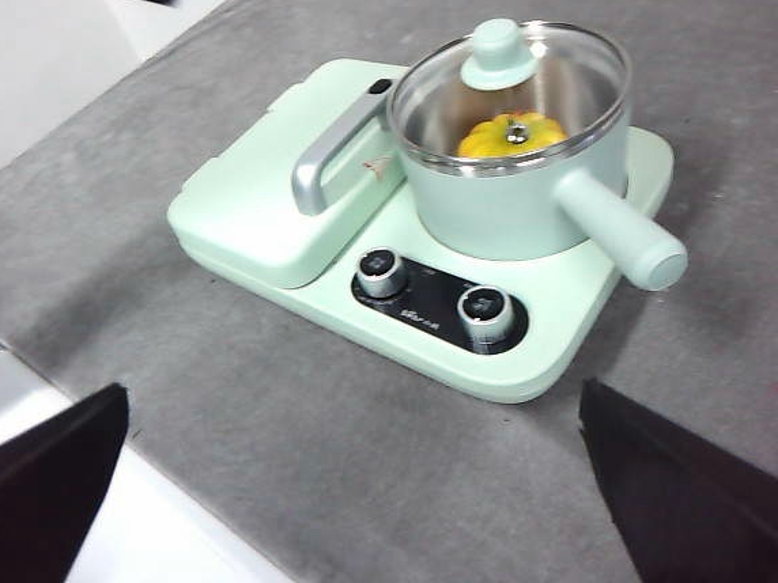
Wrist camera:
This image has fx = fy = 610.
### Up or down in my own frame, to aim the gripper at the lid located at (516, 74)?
Move up.

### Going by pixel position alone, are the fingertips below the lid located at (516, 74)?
Yes.

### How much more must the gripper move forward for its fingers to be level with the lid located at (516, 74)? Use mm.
300 millimetres or so.

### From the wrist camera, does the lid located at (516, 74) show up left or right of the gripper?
Right, that's it.

